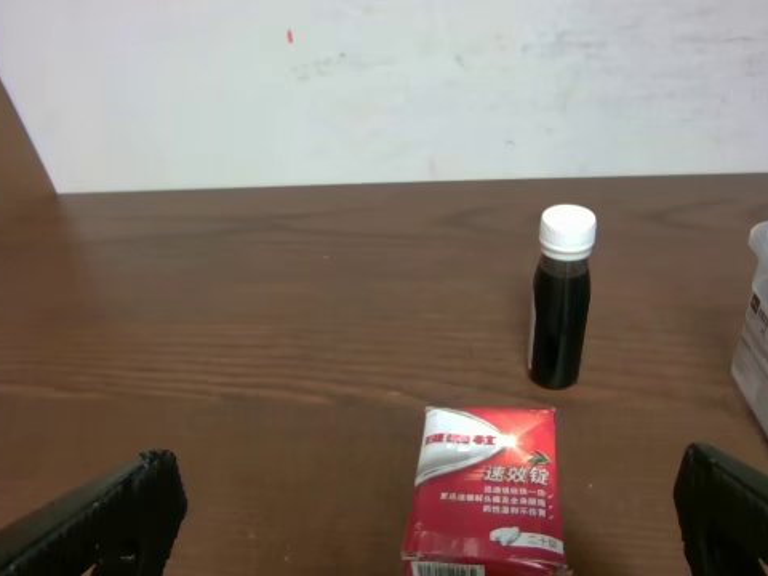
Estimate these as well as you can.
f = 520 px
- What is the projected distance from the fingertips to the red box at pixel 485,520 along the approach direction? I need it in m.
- 0.067 meters
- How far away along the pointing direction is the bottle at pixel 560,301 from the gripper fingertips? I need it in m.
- 0.192 meters
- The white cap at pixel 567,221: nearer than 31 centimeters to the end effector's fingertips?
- yes
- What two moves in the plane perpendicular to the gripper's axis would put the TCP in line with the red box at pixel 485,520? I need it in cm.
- right 2.7 centimeters, then down 9.3 centimeters
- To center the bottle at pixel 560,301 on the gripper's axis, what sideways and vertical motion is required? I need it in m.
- right 0.083 meters, then down 0.064 meters
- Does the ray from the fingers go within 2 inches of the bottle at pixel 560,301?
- no
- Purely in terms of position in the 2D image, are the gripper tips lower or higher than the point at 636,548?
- higher
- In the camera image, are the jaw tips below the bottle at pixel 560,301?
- yes
